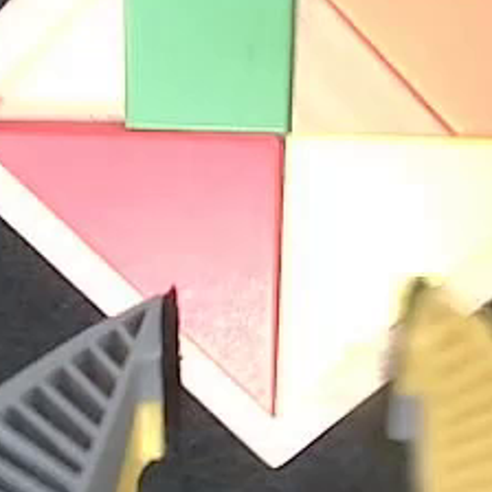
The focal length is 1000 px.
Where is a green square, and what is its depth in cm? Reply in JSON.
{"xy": [207, 45], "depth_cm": 21.1}
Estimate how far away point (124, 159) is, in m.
0.220
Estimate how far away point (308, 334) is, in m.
0.231
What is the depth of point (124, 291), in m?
0.230
